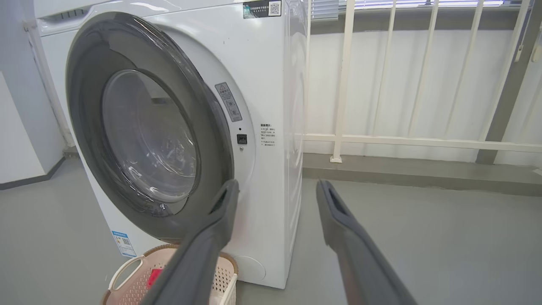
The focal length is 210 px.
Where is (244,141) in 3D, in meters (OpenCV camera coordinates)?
(-0.058, -0.061, 0.467)

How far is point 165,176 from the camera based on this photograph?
22.91 inches

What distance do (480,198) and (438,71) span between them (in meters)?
0.72

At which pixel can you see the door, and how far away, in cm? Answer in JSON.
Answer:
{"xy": [85, 106], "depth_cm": 48.3}

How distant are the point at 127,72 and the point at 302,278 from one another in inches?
28.72

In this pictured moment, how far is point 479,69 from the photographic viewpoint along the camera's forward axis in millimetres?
1105

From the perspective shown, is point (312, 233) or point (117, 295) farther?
point (312, 233)

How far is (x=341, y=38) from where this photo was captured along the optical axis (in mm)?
1179

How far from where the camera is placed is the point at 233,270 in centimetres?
54.7

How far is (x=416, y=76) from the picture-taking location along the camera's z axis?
1175mm

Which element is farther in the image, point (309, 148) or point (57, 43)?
point (309, 148)

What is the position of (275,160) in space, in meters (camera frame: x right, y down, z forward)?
(0.010, -0.019, 0.448)

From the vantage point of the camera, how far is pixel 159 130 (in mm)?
530

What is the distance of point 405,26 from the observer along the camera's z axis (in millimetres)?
1097

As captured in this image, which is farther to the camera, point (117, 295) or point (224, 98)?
point (117, 295)

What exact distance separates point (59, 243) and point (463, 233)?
1683mm

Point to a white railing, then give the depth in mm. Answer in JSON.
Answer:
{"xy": [424, 142], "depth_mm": 1211}

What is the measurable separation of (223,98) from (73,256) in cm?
89.7

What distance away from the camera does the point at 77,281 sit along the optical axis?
0.68 metres
